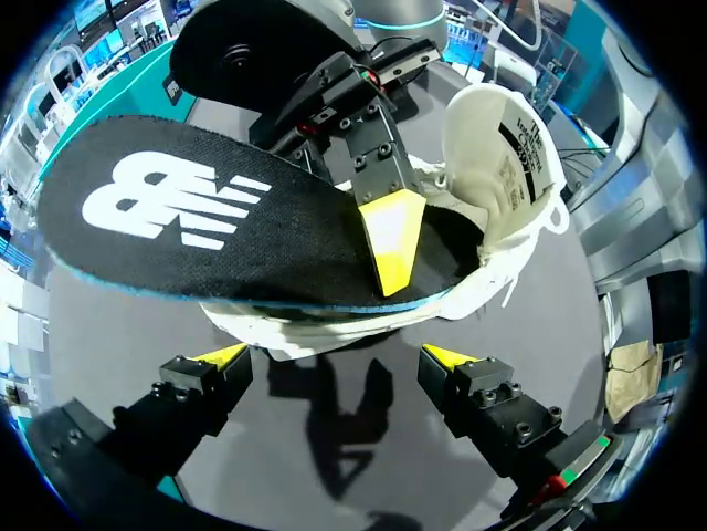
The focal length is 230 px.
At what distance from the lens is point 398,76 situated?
3.16 inches

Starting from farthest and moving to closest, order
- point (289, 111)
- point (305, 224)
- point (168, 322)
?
point (168, 322), point (289, 111), point (305, 224)

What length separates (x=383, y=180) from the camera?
79mm

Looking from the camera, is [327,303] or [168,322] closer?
[327,303]

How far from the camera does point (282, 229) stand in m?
0.064

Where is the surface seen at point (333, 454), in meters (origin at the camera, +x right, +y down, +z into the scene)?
(-0.011, 0.156, 0.147)

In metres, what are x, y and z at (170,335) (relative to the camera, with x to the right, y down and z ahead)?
(-0.168, 0.068, 0.170)

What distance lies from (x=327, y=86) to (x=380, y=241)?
0.072m

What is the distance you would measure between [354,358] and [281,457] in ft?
0.368

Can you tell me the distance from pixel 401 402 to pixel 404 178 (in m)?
0.170

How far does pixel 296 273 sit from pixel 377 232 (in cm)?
3.3

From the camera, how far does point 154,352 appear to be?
162 mm

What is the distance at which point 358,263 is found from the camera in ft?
0.283

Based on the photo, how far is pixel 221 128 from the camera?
263 millimetres

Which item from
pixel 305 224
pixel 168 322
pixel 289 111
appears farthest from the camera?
pixel 168 322

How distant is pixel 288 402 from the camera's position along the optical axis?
16.1cm

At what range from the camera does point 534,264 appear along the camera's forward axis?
0.702 feet

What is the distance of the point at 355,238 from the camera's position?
0.088 meters

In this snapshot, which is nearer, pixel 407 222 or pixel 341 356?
pixel 407 222

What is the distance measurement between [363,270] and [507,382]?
0.071 meters

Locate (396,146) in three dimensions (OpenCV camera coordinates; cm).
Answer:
(1.8, -4.4, 7.8)

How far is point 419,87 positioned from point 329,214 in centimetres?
41.6

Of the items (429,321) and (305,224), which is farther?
(429,321)
